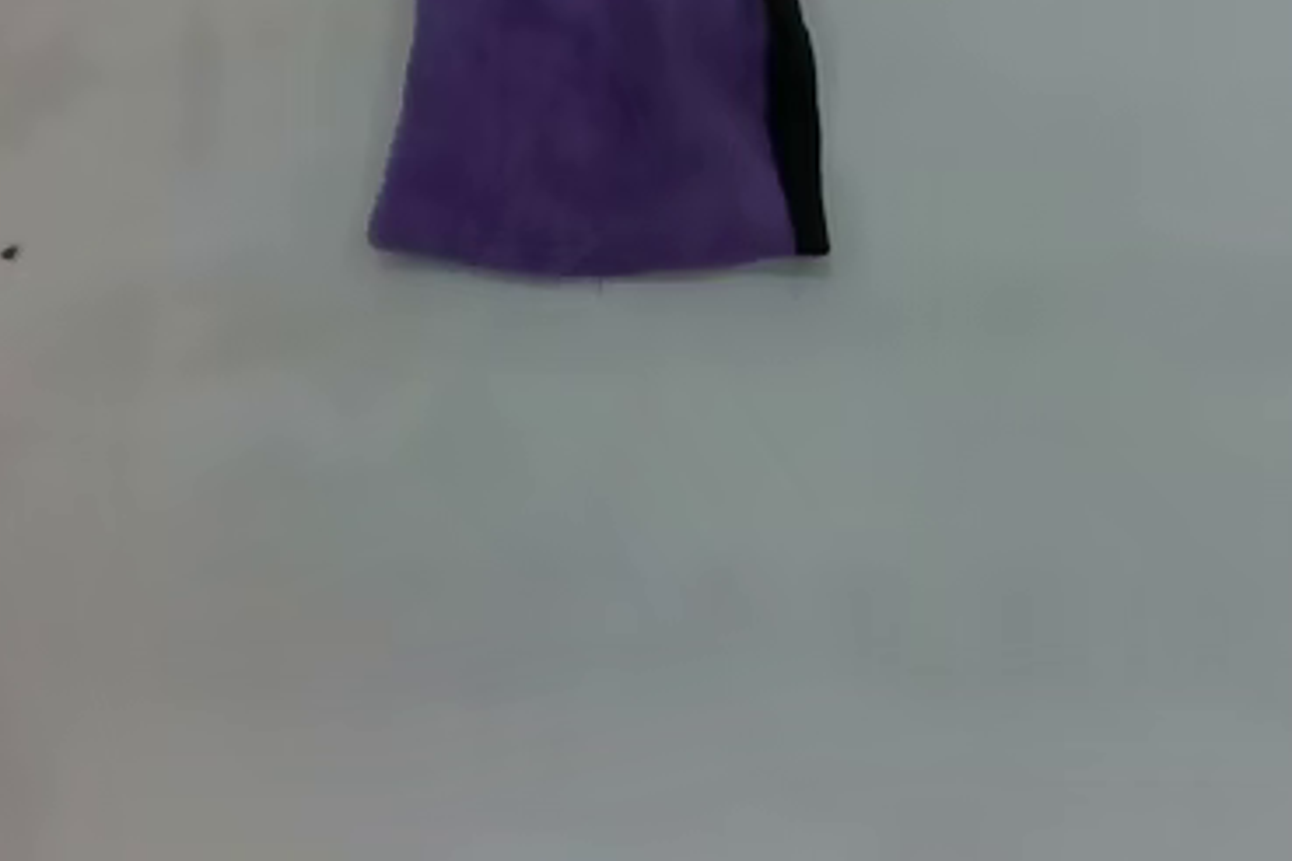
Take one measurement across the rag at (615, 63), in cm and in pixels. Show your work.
Real size ≈ 11.2 cm
Edges: (414, 32), (819, 95)
Size in the image = √((819 - 414)² + (95 - 32)²) = 410 px
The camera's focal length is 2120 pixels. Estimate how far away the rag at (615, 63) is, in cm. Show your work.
Depth = focal length · real size / size in the image = 2120 · 11.2 / 410 = 57.9 cm
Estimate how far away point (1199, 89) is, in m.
0.589
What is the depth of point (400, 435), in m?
0.532
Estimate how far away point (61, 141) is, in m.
0.578
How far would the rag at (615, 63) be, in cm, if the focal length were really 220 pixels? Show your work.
Depth = focal length · real size / size in the image = 220 · 11.2 / 410 = 6.0 cm
